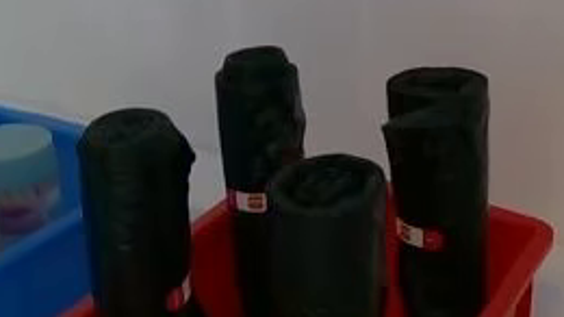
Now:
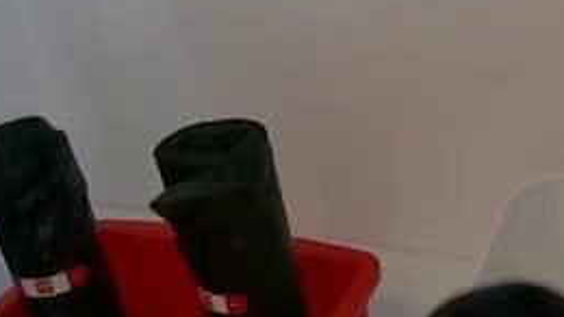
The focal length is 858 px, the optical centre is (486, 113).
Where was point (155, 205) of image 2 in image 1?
[385, 128]
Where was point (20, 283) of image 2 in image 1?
[234, 196]
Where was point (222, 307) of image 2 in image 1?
[418, 240]
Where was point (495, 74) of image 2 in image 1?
out of view
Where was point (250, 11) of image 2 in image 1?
out of view
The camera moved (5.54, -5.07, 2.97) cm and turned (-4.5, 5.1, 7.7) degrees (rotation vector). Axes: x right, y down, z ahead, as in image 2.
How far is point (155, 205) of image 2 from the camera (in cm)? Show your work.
In image 1: (385, 128)
Lens distortion: small
With the camera's turn undone = (385, 128) rotated by (4.5, -5.1, -7.7) degrees = (305, 79)
Parallax in x = 305 - 155 = 150 px
Pixels from centre = 305 - 486 = -181 px
Depth = (focal length × move right - pixels from centre × move ahead) / parallax = (858 × 5.54 - (-181) × 2.97) / 150 = (4753.32 - (-537.57)) / 150 = 5290.89 / 150 = 35.3 cm
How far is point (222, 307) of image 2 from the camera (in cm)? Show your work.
In image 1: (418, 240)
Lens distortion: small
With the camera's turn undone = (418, 240) rotated by (4.5, -5.1, -7.7) degrees = (355, 186)
Parallax in x = 355 - 222 = 133 px
Pixels from centre = 355 - 486 = -131 px
Depth = (focal length × move right - pixels from centre × move ahead) / parallax = (858 × 5.54 - (-131) × 2.97) / 133 = (4753.32 - (-389.07)) / 133 = 5142.39 / 133 = 38.7 cm
